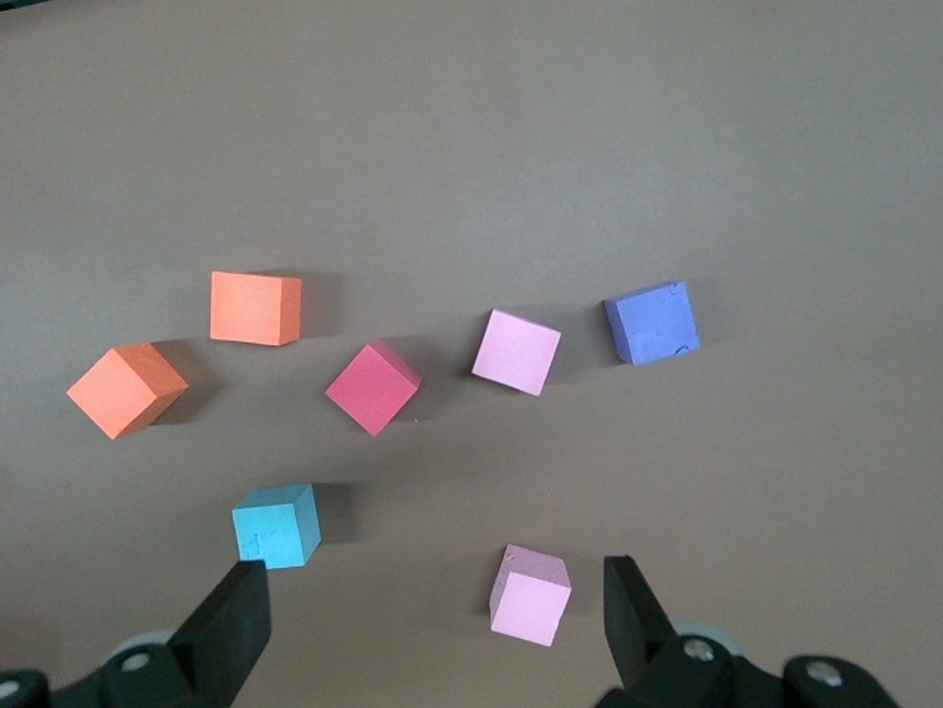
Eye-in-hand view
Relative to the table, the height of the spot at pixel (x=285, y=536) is 5.8 cm.
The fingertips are 39.7 cm off the table.
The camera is 55.2 cm above the table.
